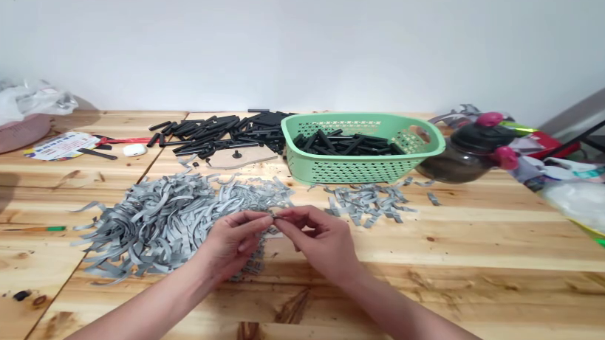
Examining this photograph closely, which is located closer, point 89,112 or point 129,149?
point 129,149

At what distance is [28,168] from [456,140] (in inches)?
36.12

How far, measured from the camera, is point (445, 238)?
1.412 feet

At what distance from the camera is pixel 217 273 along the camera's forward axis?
256 mm

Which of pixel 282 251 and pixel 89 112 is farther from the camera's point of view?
pixel 89 112

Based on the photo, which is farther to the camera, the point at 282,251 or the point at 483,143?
the point at 483,143

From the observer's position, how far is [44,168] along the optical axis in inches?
16.43

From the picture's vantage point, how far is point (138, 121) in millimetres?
630

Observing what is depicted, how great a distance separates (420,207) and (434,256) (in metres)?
0.12

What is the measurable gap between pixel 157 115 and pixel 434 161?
2.538 feet

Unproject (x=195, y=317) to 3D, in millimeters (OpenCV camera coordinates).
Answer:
(-131, 240, 258)

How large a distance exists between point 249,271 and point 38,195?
46.6cm

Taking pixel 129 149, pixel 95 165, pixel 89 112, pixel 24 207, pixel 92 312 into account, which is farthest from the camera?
pixel 89 112

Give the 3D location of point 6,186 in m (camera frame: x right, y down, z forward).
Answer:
(-0.623, 0.046, 0.364)

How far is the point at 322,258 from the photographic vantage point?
26.3 cm

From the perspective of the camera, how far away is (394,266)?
36.8 centimetres

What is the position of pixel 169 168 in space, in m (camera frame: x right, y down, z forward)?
(-0.301, -0.004, 0.470)

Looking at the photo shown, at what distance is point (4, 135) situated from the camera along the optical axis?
415mm

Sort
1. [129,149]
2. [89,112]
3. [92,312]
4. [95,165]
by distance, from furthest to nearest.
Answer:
[89,112], [129,149], [95,165], [92,312]

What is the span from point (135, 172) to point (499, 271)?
2.199 feet

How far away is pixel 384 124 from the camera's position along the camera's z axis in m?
0.57

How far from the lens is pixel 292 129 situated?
1.740 feet

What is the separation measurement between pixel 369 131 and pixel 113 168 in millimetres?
597
